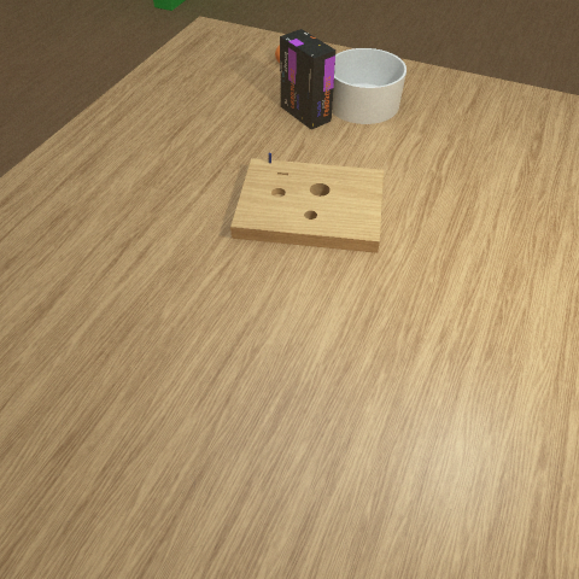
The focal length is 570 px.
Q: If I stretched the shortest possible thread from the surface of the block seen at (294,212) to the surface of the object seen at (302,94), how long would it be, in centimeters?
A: 12.4
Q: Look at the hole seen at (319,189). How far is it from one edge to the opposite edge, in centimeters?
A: 3.1
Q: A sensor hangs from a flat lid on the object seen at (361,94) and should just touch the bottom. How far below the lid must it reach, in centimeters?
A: 6.7
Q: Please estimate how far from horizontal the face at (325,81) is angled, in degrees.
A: 90
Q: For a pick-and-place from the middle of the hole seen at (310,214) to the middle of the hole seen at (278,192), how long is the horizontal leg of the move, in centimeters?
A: 6.9
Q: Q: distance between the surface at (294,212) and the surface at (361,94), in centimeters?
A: 28.6
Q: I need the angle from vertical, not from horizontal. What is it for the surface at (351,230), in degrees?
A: 90
